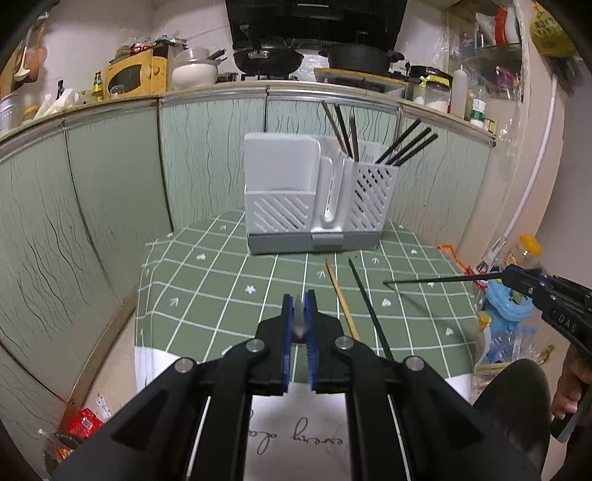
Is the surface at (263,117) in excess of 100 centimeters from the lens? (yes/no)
no
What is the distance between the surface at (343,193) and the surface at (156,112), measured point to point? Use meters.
0.839
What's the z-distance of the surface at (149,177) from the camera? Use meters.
0.742
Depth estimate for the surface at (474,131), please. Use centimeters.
57.9
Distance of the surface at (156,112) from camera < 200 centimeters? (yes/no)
yes
